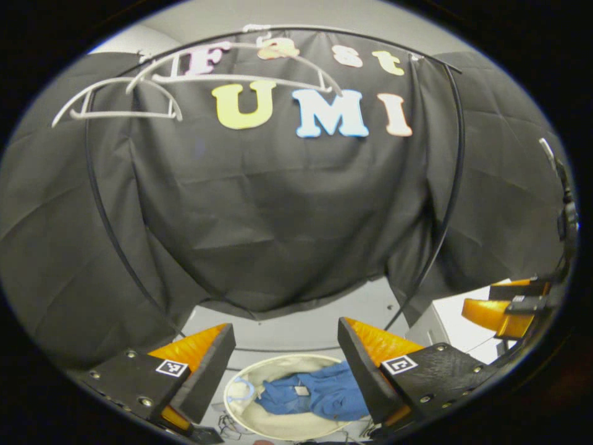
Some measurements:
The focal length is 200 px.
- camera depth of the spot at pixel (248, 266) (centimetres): 103
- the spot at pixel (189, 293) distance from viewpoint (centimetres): 114
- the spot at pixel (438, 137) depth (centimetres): 76
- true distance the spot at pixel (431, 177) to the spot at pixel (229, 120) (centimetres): 113
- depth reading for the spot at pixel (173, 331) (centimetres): 94
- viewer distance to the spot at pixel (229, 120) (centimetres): 83
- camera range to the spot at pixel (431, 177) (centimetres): 89
